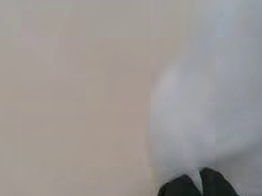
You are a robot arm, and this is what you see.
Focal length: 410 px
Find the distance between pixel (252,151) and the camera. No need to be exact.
roughly 10 cm

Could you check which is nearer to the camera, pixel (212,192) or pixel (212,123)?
pixel (212,192)

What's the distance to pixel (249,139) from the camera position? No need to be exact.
roughly 10 cm

